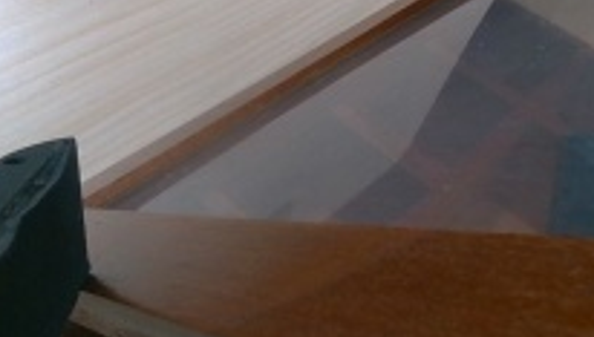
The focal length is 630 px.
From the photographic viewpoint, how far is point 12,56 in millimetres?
289

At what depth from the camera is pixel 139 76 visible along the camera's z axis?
298 mm

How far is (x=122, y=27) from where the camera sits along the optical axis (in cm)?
31.8

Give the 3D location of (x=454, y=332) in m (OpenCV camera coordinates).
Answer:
(0.013, 0.014, 0.054)

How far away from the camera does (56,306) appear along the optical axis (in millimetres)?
82

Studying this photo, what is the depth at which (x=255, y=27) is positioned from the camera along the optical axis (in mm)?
340

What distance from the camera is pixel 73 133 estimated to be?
26.6 centimetres

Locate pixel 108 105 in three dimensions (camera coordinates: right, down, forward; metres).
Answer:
(-0.087, -0.029, 0.282)

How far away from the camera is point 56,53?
296mm

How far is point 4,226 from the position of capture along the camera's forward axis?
7.2 centimetres

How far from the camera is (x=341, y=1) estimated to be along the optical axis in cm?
37.3
